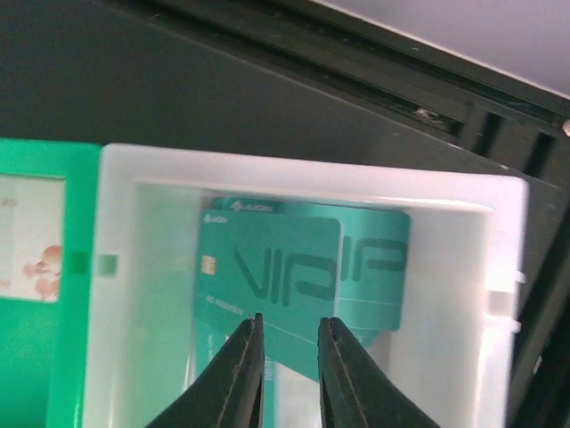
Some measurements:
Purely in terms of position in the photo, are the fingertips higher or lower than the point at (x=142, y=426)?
higher
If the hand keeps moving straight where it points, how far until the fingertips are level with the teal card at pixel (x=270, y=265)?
about 57 mm
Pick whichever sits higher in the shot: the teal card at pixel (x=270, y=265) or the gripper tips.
the teal card at pixel (x=270, y=265)
